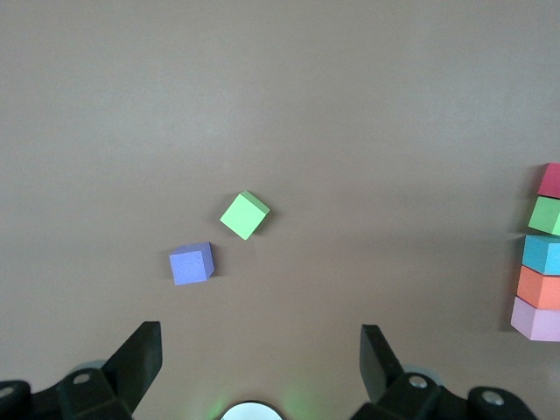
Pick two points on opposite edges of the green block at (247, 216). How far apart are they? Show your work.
Actual size ≈ 6.0 cm
Edges: (232, 204), (258, 225)
Size in the image = √((258 − 232)² + (225 − 204)²) = 33 px
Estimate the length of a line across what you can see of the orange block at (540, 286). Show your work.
Actual size ≈ 6.2 cm
Edges: (537, 307), (542, 274)
Size in the image = √((542 − 537)² + (307 − 274)²) = 33 px
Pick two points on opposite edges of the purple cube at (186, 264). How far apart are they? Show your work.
Actual size ≈ 7.6 cm
Edges: (171, 267), (212, 260)
Size in the image = √((212 − 171)² + (267 − 260)²) = 42 px
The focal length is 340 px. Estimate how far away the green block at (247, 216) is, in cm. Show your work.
Distance from the camera = focal length × actual size / size in the image = 340 × 6.0 / 33 = 61.8 cm
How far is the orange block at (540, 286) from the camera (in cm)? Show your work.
Distance from the camera = focal length × actual size / size in the image = 340 × 6.2 / 33 = 63.9 cm
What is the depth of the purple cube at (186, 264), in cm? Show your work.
Distance from the camera = focal length × actual size / size in the image = 340 × 7.6 / 42 = 61.5 cm
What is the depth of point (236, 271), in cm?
68.4
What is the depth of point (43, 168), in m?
0.661
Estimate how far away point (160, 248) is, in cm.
68.1
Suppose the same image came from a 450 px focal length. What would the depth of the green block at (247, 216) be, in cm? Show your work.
Distance from the camera = focal length × actual size / size in the image = 450 × 6.0 / 33 = 81.8 cm
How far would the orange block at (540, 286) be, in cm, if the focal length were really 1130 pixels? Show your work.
Distance from the camera = focal length × actual size / size in the image = 1130 × 6.2 / 33 = 212.3 cm
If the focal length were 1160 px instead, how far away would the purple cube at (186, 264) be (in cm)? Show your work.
Distance from the camera = focal length × actual size / size in the image = 1160 × 7.6 / 42 = 209.9 cm
